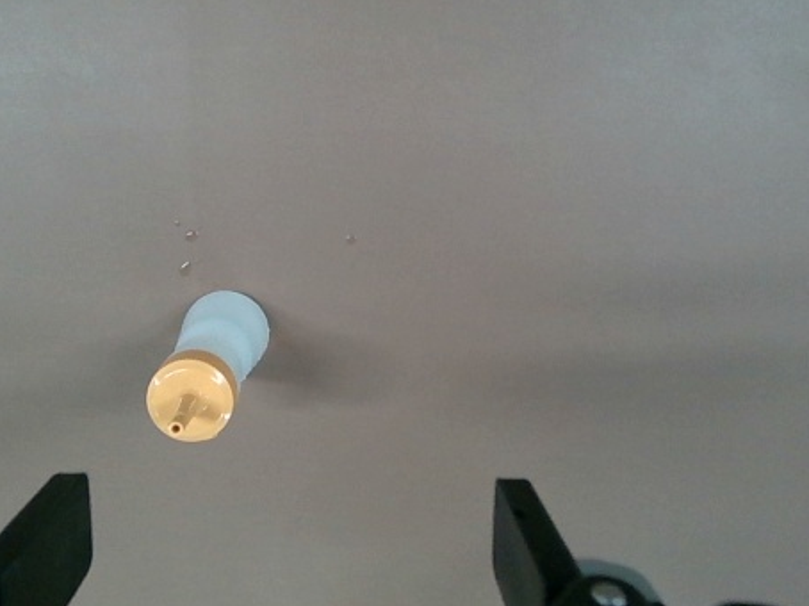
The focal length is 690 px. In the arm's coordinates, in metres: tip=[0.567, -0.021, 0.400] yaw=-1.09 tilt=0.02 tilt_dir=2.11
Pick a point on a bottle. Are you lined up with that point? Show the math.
Bottle: pixel (205, 376)
Spot straight below the gripper: (337, 257)
Error right in the picture ≈ -0.075 m
Error up in the picture ≈ -0.049 m
Picture right, in the arm's axes = (cos(yaw), sin(yaw)) = (cos(-1.09), sin(-1.09)) = (0.462, -0.887)
Picture up, in the arm's axes = (-sin(yaw), cos(yaw)) = (0.887, 0.462)
Move = error right * picture right + error up * picture up = -0.075 * (0.462, -0.887) + (-0.049) * (0.887, 0.462) = (-0.078, 0.044) m
New position = tip + move = (0.567, -0.021) + (-0.078, 0.044) = (0.489, 0.023) m
Distance to move = sqrt((-0.078)^2 + 0.044^2) = 0.090 m
Lined up (within 0.02 m)? 0.090 >= 0.02, so no
